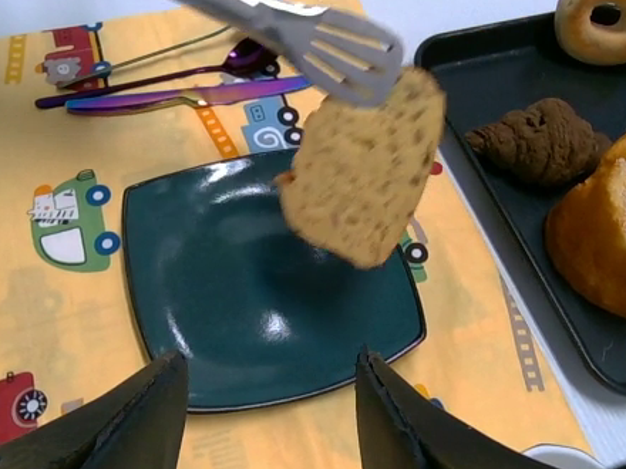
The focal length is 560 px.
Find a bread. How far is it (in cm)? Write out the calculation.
Location: (353, 186)
Opposite edges: (319, 246), (409, 67)
Size in the image = sqrt((409 - 319)^2 + (246 - 67)^2) = 200 px
Physical size ≈ 11.3 cm
Depth = focal length * physical size / size in the image = 560 * 11.3 / 200 = 31.6 cm
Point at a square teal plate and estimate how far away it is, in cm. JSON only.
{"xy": [271, 316], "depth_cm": 36.6}
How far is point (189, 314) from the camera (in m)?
0.361
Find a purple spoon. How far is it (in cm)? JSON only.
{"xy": [248, 56], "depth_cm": 46.9}
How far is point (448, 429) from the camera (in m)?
0.093
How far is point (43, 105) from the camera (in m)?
0.445
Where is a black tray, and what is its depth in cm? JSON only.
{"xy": [498, 67], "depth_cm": 50.9}
